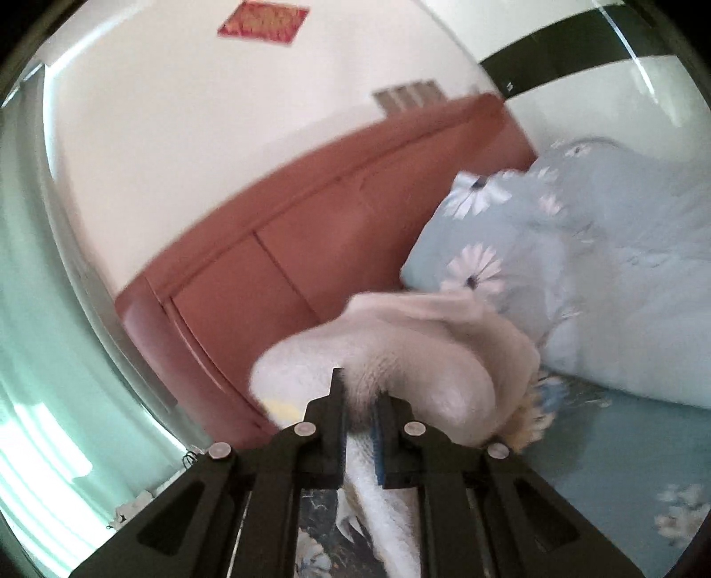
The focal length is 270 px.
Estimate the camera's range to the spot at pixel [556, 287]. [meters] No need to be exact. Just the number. 0.43
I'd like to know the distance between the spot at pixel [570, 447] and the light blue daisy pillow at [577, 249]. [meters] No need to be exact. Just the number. 0.40
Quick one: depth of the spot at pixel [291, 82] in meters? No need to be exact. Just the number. 0.68
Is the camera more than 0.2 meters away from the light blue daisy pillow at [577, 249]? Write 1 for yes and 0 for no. 1
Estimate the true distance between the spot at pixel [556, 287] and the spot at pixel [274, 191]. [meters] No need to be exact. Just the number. 0.65
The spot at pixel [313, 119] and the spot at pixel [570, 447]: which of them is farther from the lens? spot at pixel [313, 119]
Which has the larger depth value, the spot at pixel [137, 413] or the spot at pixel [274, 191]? spot at pixel [137, 413]
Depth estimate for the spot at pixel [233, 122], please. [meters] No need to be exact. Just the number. 0.64
